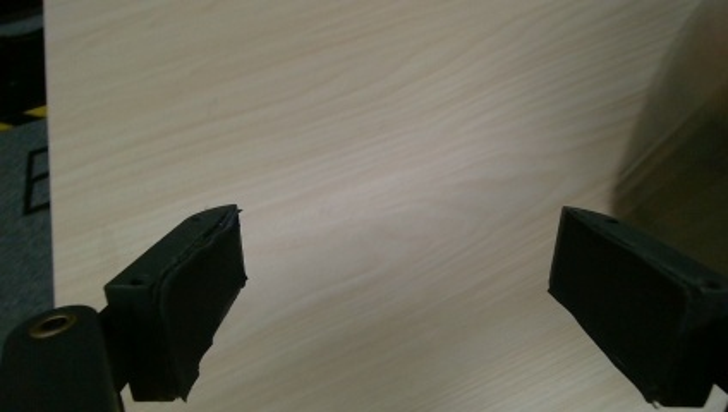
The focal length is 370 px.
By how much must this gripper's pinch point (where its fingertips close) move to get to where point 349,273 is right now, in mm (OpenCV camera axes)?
(-18, 30, 94)

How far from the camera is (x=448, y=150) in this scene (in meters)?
0.240

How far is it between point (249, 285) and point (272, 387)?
54 millimetres

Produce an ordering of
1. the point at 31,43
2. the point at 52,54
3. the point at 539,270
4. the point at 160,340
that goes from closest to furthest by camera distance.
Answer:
the point at 160,340
the point at 539,270
the point at 52,54
the point at 31,43

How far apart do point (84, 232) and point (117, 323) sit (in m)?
0.202

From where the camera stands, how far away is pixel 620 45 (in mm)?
277

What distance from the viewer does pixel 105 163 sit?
0.243 meters

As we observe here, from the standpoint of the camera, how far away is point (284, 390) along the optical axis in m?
0.183

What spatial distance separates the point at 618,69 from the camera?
267 mm

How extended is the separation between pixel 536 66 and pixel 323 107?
0.158 metres

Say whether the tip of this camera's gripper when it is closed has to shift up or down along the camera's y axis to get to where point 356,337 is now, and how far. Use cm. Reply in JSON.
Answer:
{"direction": "down", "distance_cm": 6.0}

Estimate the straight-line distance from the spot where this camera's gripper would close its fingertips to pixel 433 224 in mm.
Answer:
109

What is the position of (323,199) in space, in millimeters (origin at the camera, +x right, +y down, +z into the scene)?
(-25, -4, 227)

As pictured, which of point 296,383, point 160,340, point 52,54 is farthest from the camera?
point 52,54

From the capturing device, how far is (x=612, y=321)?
7.7 centimetres

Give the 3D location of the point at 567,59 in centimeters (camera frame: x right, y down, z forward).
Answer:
(15.0, -10.8, 27.2)

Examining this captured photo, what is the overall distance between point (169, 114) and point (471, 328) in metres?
0.240

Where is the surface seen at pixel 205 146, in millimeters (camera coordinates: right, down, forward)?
(-105, -40, 246)

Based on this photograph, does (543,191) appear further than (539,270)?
Yes

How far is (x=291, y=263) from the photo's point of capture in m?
0.211

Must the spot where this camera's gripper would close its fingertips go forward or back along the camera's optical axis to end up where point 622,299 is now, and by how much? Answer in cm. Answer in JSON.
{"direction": "back", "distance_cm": 3.9}

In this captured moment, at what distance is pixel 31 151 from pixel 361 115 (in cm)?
121.8

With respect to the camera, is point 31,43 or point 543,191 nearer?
point 543,191

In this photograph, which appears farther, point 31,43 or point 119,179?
point 31,43

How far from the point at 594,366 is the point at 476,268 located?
0.073 meters

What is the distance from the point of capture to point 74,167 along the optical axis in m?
0.243

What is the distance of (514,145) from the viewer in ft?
0.789
